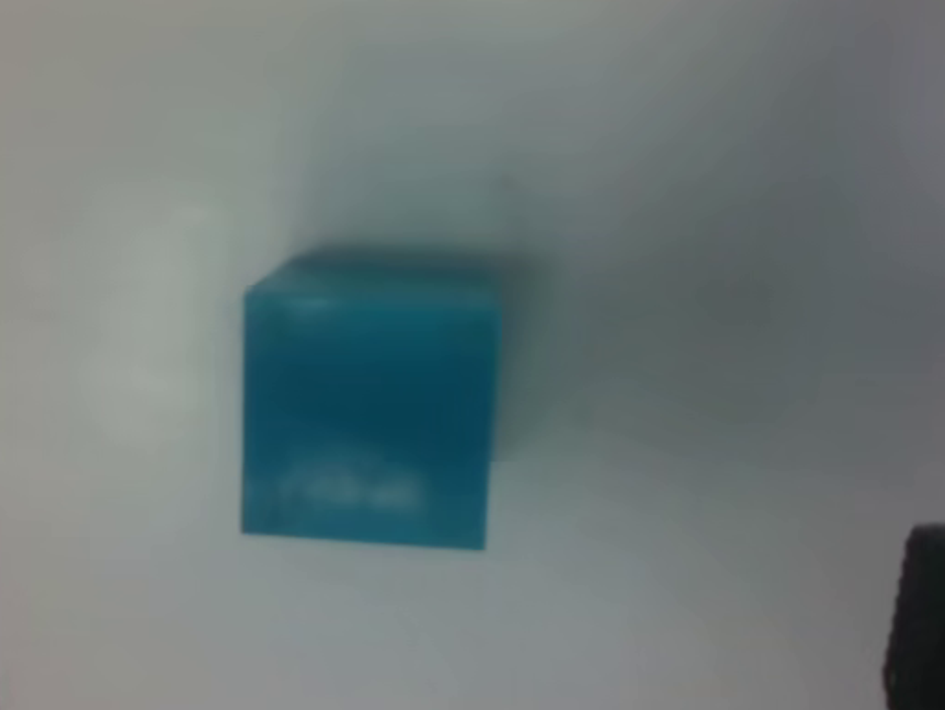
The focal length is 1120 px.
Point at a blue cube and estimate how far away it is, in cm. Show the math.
Pixel: (370, 350)
Endpoints: (244, 390), (494, 407)
Size in pixels = sqrt((494 - 244)^2 + (407 - 390)^2) = 251 px
Physical size: about 3.9 cm
Distance = focal length * physical size / size in pixels = 1120 * 3.9 / 251 = 17.4 cm
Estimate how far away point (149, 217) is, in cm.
21.4
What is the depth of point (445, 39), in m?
0.208
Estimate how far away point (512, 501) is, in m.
0.219
